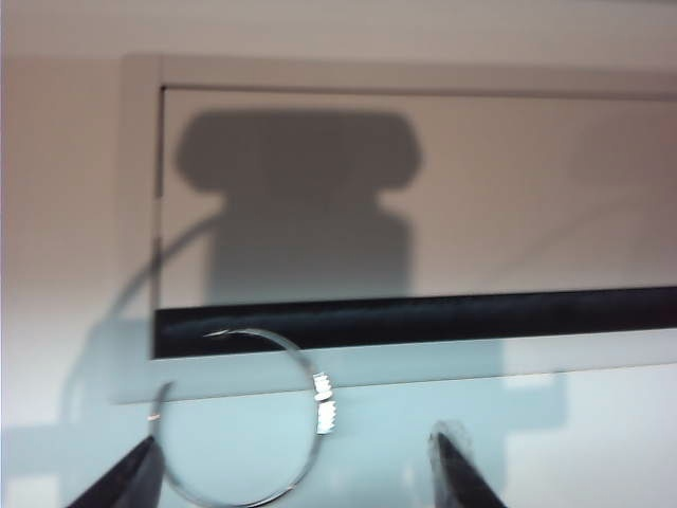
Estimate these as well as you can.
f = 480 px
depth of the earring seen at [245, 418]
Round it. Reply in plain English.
Maybe 16 cm.
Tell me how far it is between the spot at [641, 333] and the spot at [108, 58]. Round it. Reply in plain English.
Around 23 cm.
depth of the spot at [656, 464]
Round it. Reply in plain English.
Around 18 cm.
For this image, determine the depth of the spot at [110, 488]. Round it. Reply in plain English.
8 cm, roughly.
